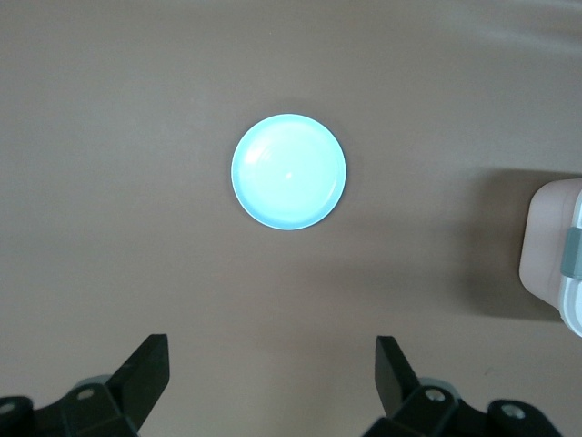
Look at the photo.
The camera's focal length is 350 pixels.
Tell me how wide the light blue plate at (288, 171) is.
Answer:
0.188 m.
I need the actual distance from the white box at (548, 239) to the light blue plate at (288, 171), not the on-screen one.
Answer:
0.406 m.
The white box at (548, 239) is how far from the camera?
Answer:
0.515 m.
